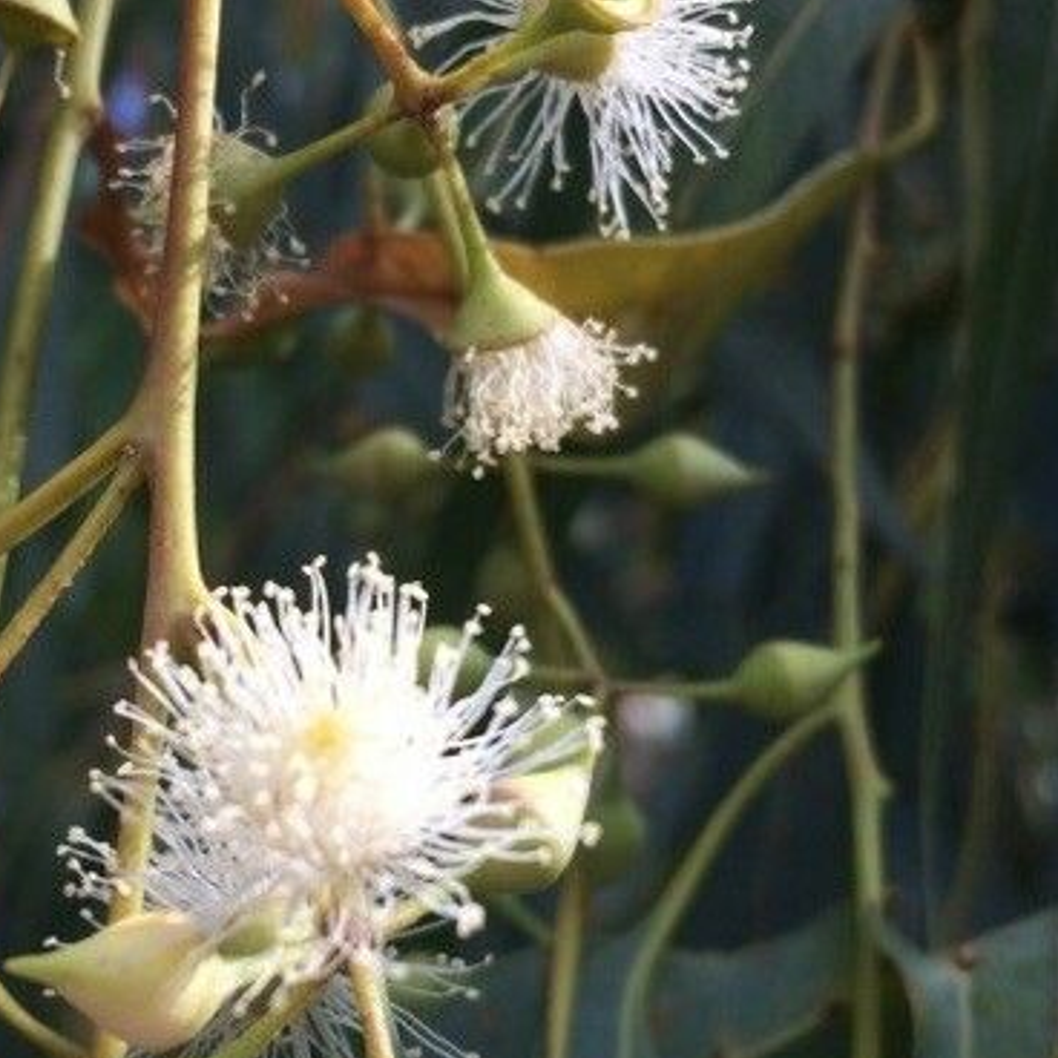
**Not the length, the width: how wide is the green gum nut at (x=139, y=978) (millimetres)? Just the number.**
7

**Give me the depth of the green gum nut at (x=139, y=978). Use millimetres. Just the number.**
255

